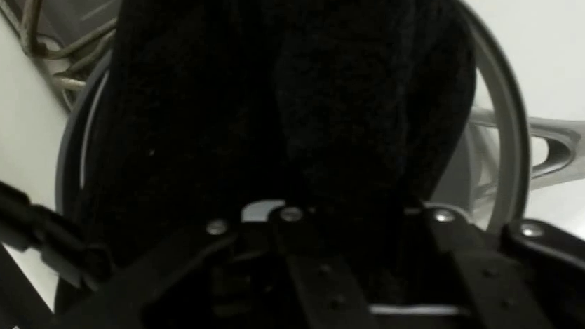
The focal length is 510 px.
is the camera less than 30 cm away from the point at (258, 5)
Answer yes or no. yes
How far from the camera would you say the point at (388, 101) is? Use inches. around 6 in
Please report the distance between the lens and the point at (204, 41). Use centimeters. around 14 cm
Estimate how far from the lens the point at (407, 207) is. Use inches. around 6 in
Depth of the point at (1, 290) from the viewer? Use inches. around 17 in
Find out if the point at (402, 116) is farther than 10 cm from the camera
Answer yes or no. yes
